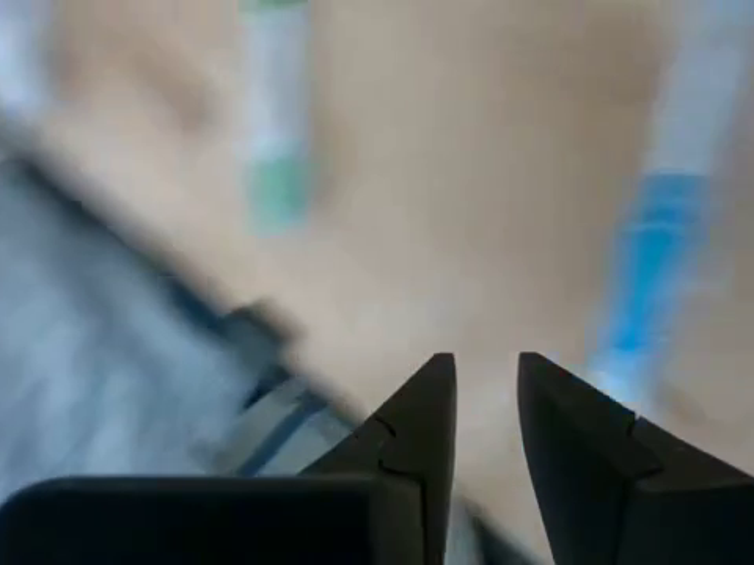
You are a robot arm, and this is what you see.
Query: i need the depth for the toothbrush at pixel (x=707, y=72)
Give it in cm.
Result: The depth is 10.0 centimeters.
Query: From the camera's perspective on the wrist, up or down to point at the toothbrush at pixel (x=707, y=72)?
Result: Go up to aim at the toothbrush at pixel (x=707, y=72).
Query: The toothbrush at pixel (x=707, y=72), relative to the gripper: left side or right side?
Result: Right, judging by the image.
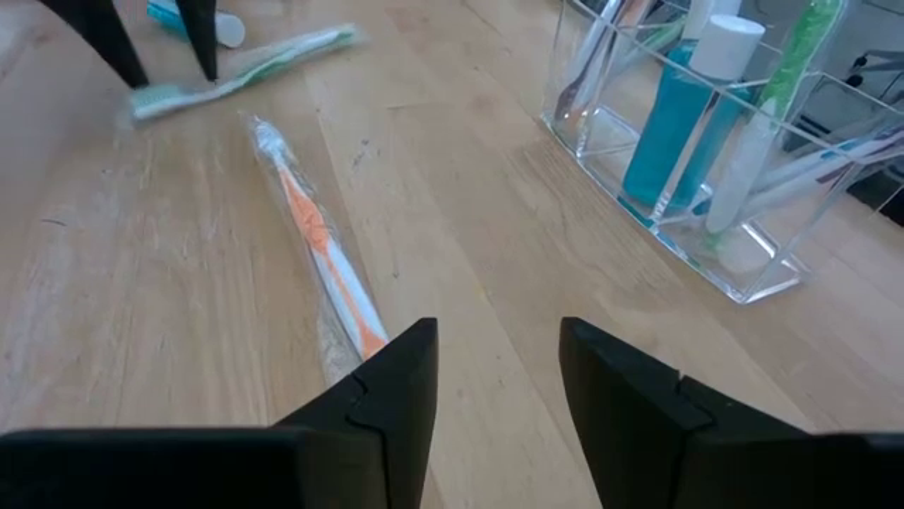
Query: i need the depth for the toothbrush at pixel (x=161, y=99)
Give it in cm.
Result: The depth is 29.2 centimeters.
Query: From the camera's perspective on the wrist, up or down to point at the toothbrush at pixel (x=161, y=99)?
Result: Go up to aim at the toothbrush at pixel (x=161, y=99).
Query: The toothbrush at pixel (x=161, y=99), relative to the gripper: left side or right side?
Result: Left, judging by the image.
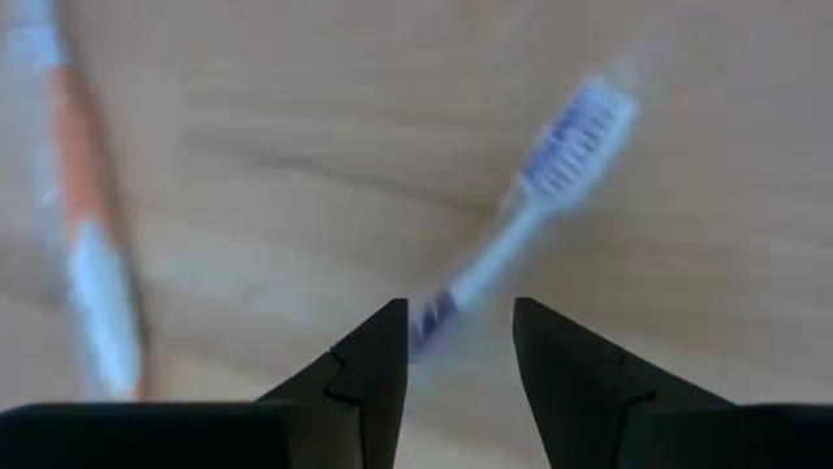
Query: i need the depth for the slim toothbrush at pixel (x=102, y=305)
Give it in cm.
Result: The depth is 14.2 centimeters.
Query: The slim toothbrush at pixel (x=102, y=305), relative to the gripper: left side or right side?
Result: Left, judging by the image.
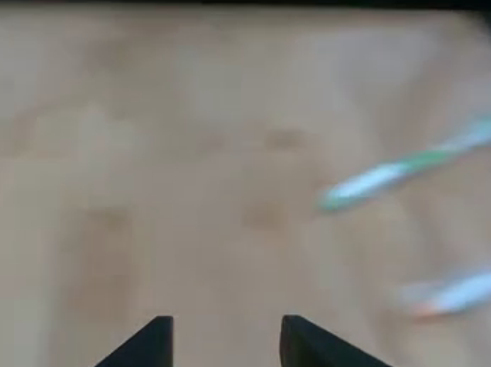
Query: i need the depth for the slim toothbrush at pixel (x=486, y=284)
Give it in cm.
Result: The depth is 27.6 centimeters.
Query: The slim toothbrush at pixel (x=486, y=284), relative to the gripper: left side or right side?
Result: Right, judging by the image.
